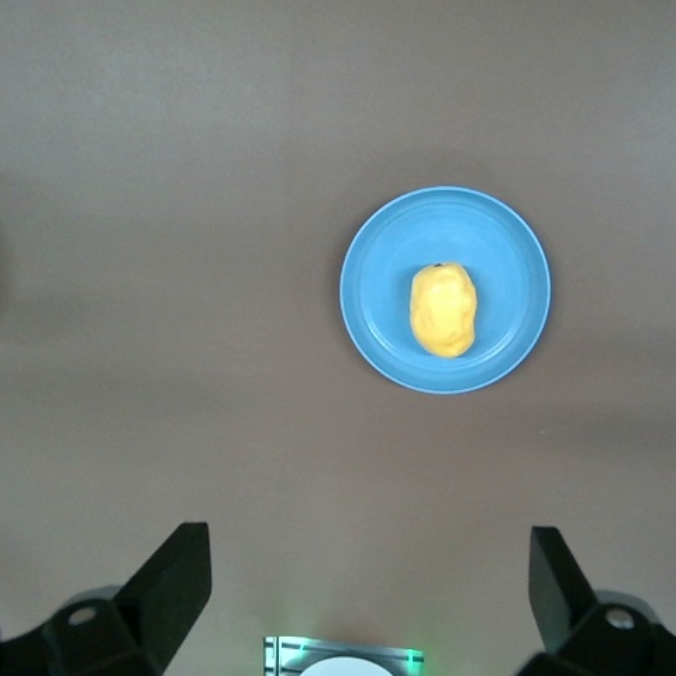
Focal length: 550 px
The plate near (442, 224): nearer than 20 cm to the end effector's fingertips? no
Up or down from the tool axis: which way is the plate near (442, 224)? up
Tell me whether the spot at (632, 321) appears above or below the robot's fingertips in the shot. above
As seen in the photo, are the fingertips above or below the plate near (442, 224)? below
